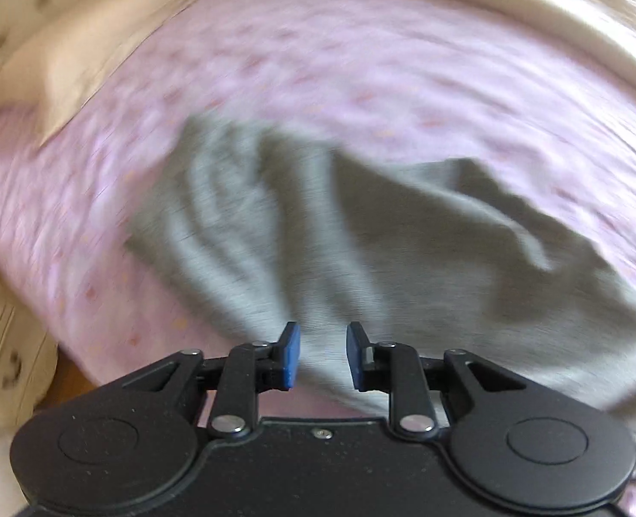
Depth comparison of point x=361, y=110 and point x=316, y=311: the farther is point x=361, y=110.
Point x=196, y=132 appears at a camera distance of 29 cm.
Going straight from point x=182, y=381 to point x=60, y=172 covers 42 cm.
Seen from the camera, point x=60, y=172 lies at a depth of 32 cm.
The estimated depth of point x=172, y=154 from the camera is 28 cm.
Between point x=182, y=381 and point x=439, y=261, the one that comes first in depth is point x=182, y=381.
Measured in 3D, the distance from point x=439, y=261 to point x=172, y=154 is 26 cm.
